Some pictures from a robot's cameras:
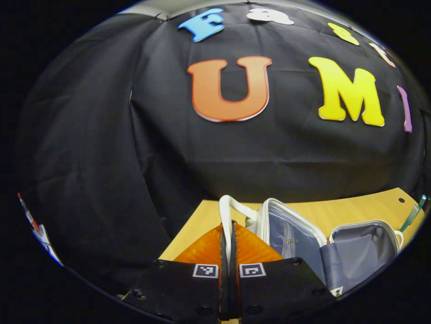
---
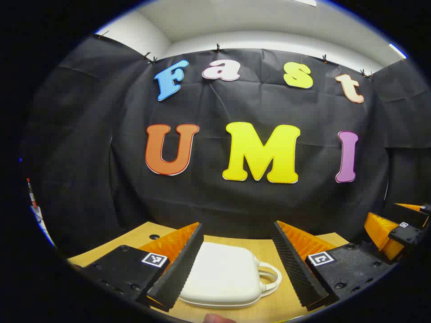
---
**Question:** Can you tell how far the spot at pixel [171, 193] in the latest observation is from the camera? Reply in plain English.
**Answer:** I'd say 644 mm.

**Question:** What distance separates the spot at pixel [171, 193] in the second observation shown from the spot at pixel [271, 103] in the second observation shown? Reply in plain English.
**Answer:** roughly 677 mm

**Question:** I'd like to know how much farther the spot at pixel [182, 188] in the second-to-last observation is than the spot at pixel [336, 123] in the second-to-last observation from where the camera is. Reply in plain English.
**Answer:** Approximately 217 mm.

